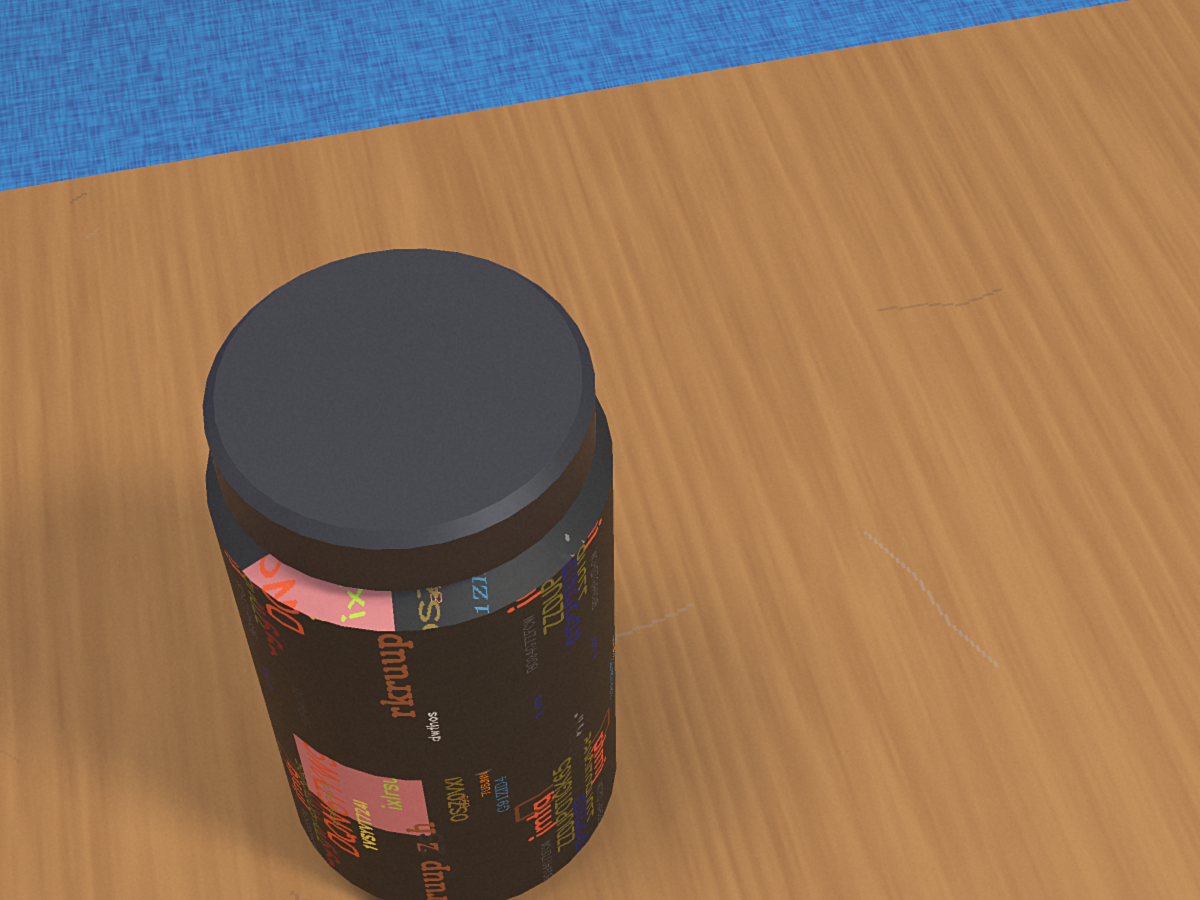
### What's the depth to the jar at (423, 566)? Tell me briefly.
28.5 cm from the camera.

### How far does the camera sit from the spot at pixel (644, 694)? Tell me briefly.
It's roughly 40.9 cm from the lens.

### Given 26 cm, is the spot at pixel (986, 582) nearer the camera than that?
Nope

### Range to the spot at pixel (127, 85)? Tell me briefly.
I'd estimate 148.7 cm.

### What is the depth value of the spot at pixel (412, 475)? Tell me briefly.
Somewhere near 28.7 cm.

